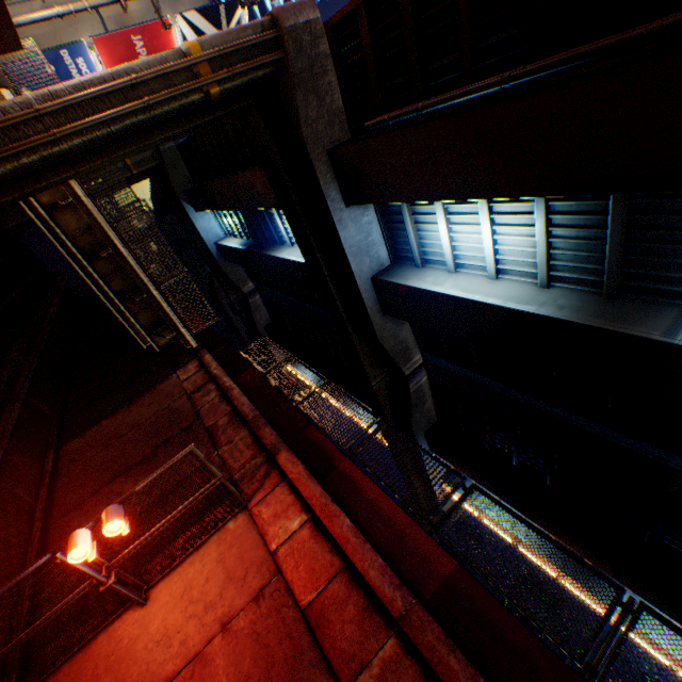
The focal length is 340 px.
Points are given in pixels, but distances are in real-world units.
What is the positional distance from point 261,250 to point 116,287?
1336cm

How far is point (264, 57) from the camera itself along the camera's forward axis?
36.6 feet

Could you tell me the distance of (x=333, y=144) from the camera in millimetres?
12773

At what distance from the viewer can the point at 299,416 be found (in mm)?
9438

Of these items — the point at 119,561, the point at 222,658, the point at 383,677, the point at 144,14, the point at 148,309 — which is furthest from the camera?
the point at 144,14

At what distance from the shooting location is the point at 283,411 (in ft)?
32.2

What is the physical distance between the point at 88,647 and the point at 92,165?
1192 cm

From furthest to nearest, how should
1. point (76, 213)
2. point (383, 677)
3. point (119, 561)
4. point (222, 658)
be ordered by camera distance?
point (76, 213)
point (119, 561)
point (222, 658)
point (383, 677)

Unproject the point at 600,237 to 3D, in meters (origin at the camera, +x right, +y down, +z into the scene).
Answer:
(6.74, -2.70, 8.86)

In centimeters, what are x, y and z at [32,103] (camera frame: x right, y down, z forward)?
(-783, -602, 866)

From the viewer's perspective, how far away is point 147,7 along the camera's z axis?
1770cm

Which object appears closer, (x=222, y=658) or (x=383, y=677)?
(x=383, y=677)

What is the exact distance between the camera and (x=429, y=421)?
70.8 feet

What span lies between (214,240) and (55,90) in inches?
1098

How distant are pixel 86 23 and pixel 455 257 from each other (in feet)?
69.4

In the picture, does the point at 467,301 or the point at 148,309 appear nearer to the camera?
the point at 467,301

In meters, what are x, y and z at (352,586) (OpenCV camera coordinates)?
(0.18, 3.95, 5.49)

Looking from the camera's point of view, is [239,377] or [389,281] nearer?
[239,377]

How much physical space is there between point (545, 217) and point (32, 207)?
17999 mm

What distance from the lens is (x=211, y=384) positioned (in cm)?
1209

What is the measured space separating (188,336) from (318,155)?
29.2 ft

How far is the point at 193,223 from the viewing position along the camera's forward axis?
113 feet

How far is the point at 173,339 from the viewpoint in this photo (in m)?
16.1
